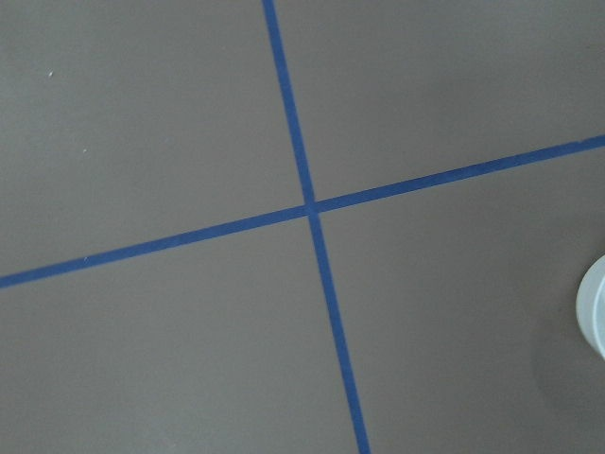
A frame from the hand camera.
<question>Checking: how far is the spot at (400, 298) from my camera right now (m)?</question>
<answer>About 0.384 m.</answer>
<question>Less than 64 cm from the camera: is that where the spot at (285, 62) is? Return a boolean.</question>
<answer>True</answer>
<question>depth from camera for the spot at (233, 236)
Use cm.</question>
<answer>38.9 cm or so.</answer>
